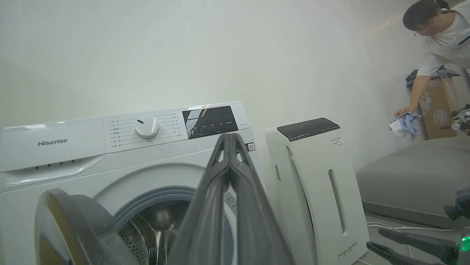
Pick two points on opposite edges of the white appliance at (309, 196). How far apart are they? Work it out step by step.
Real size ≈ 41.2 cm
Endpoints: (279, 203), (357, 186)
Apparent size = √((357 - 279)² + (203 - 186)²) = 80 px
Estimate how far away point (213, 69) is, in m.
1.147
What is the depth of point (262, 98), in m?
1.229
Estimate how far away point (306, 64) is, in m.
1.374
